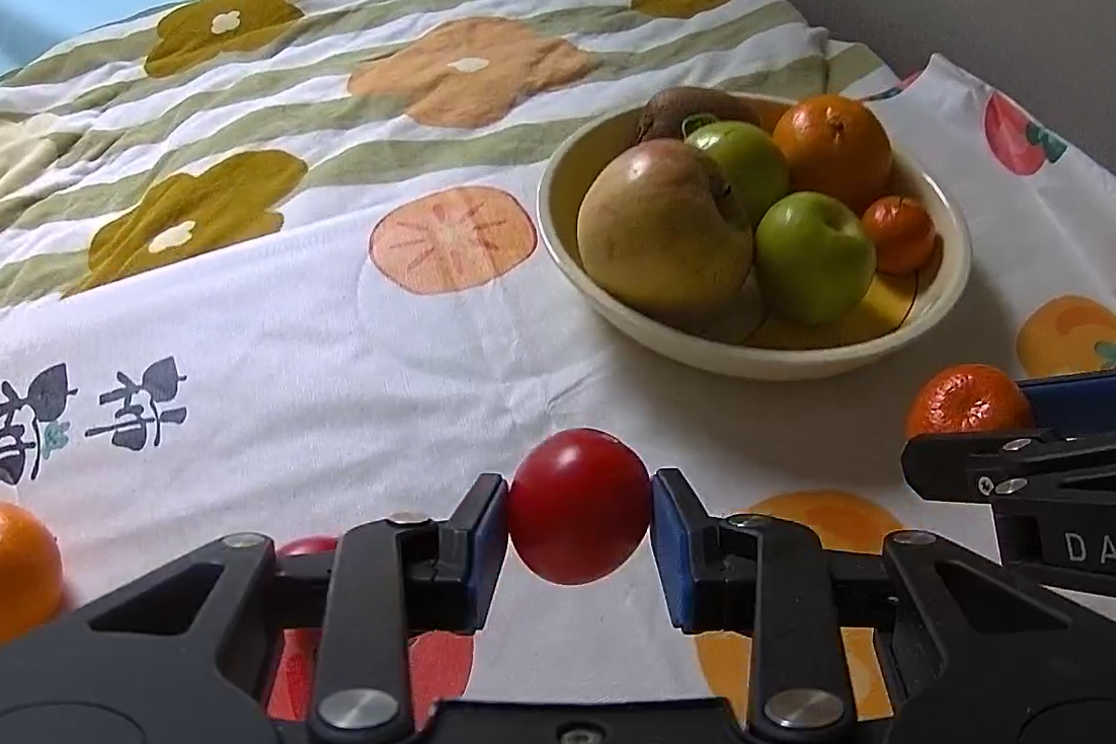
Query: Planning a pinch grasp on the small red tomato seen at 580,497: how wide is it?
a. 0.7 inches
b. 1.1 inches
Result: b
Query: Compute the depth of the small red tomato seen at 580,497 in camera coordinates.
a. 12.2 inches
b. 8.2 inches
c. 18.1 inches
d. 5.6 inches
Result: d
Query: What depth does the camera see the orange seen at 833,140 at?
a. 13.3 inches
b. 7.5 inches
Result: a
